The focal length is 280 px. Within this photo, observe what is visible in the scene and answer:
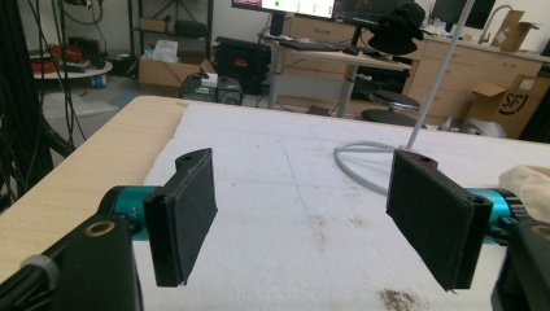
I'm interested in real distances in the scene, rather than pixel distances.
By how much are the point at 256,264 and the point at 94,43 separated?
3.117m

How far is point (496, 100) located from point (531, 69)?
65.5cm

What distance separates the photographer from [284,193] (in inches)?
10.36

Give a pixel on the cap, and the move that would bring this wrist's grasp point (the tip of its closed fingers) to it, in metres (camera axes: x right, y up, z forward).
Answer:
(528,185), offset (0.238, -0.022, 0.160)

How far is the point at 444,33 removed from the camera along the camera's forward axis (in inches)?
109.79

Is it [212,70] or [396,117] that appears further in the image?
[212,70]

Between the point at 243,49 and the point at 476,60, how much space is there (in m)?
2.258

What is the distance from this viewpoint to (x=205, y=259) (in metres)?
0.183

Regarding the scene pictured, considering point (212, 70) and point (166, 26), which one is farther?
point (166, 26)

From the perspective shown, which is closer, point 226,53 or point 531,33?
point 226,53

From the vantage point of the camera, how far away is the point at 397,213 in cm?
10.7

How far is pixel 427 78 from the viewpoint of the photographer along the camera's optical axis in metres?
2.792

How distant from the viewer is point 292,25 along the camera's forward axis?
8.052ft

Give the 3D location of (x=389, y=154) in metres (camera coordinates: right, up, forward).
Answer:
(0.155, 0.001, 0.382)

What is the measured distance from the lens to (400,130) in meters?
0.487

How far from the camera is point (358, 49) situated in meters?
1.771

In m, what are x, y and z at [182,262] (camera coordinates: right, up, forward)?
(-0.024, -0.028, 0.073)

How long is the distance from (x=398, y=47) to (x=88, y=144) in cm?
172.5
